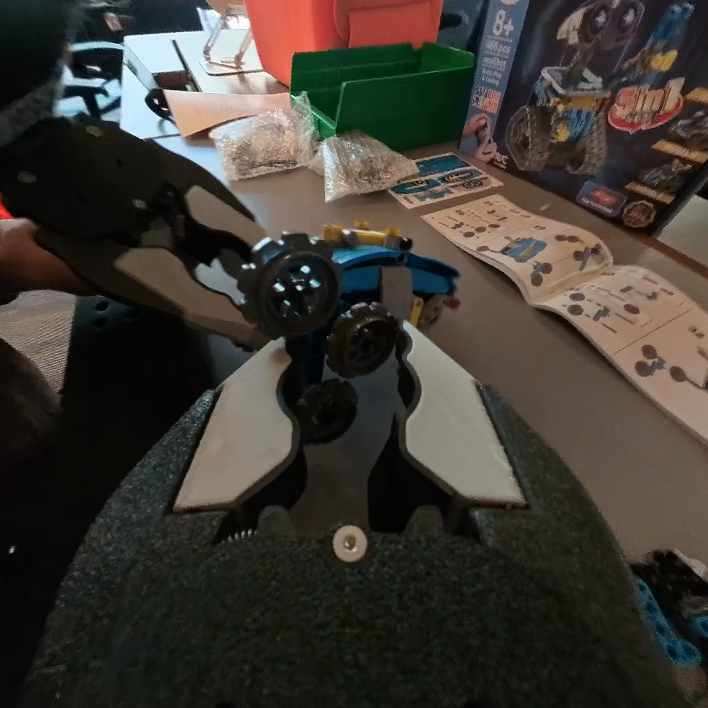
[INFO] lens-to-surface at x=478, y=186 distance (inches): 17
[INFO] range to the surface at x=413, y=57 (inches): 23
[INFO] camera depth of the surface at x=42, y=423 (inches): 8
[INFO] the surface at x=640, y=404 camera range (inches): 9
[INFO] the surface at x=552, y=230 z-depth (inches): 14
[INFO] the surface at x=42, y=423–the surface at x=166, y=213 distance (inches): 7
